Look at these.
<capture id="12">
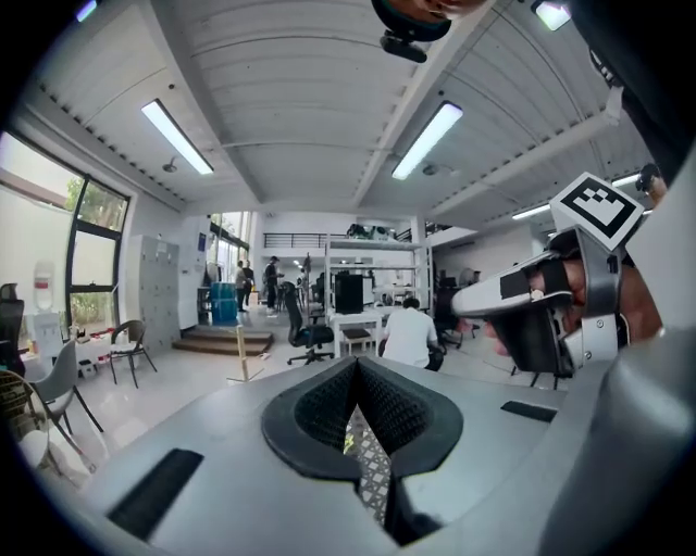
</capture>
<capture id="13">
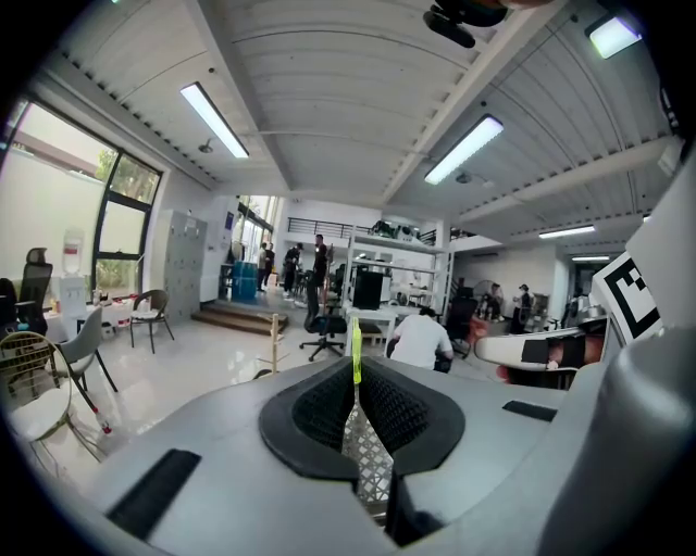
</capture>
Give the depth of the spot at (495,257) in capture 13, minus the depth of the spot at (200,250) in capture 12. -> 4.6 ft
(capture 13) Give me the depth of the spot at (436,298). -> ~10.8 ft
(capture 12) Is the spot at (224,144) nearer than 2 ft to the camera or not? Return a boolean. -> false
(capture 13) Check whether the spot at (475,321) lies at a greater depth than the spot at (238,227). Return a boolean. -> false
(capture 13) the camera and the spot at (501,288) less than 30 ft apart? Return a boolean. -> true
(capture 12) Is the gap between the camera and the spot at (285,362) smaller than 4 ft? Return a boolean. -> false
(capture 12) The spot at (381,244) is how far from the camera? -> ~9.5 ft
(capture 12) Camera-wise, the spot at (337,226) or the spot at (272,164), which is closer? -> the spot at (272,164)
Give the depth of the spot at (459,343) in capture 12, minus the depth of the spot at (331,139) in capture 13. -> 2.2 ft
